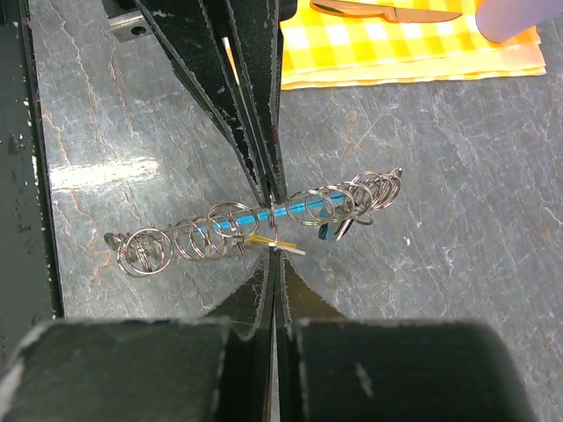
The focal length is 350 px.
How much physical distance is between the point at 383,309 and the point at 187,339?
1.220 feet

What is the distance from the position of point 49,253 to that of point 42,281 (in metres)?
0.024

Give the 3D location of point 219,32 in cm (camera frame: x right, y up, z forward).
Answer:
(-1.8, 5.3, 10.1)

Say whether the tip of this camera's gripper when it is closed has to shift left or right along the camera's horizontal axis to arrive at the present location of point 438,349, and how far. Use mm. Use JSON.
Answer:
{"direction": "right", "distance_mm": 17}

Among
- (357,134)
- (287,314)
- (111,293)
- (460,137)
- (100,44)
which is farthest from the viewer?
(460,137)

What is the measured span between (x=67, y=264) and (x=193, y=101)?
19.2 cm

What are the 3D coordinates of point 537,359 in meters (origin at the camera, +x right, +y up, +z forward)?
(0.316, -0.181, 0.418)

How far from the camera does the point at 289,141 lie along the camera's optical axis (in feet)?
1.205

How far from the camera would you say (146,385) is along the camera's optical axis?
3.1 centimetres

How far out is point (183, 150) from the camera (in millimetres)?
337

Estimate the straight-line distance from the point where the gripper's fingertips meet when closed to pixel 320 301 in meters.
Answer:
0.058

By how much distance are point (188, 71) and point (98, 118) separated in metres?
0.262

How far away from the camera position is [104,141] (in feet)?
1.045

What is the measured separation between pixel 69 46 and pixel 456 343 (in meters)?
0.397

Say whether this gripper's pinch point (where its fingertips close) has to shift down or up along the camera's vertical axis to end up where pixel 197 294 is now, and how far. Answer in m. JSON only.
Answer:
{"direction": "down", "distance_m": 0.058}

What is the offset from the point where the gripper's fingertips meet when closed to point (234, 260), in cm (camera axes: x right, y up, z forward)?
(-4.3, -2.7, 18.7)

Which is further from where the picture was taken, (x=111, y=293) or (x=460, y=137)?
(x=460, y=137)

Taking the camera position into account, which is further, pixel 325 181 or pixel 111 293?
pixel 325 181

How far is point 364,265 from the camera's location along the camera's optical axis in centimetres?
37.2

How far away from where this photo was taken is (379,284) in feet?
1.227

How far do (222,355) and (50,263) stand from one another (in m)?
0.325

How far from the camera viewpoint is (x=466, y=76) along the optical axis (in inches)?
17.36

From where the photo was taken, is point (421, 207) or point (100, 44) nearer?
point (100, 44)

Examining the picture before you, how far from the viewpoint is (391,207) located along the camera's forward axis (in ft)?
1.278

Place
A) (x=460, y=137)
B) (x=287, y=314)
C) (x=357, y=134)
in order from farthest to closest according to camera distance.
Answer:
(x=460, y=137) > (x=357, y=134) > (x=287, y=314)

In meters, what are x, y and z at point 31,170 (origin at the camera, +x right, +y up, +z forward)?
(-0.218, 0.036, 0.298)

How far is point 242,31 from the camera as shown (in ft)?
0.326
